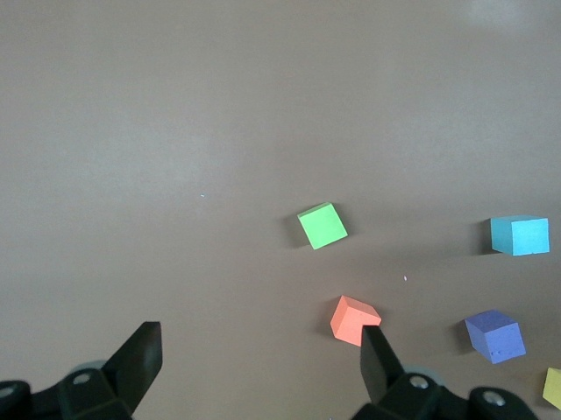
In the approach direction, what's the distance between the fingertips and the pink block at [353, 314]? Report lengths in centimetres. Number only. 40.2
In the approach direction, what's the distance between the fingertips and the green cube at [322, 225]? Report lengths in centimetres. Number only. 39.8
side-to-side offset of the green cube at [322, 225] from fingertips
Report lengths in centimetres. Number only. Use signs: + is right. 7.3
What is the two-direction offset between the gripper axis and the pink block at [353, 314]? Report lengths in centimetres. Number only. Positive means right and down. [13.0, 14.6]
